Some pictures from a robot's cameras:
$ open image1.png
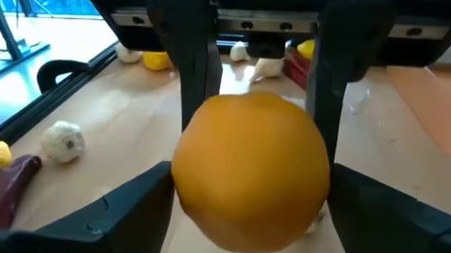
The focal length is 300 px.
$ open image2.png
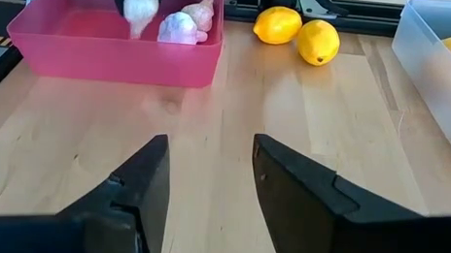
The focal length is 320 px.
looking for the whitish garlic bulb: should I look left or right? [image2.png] Left.
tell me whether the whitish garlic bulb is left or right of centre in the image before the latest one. Left.
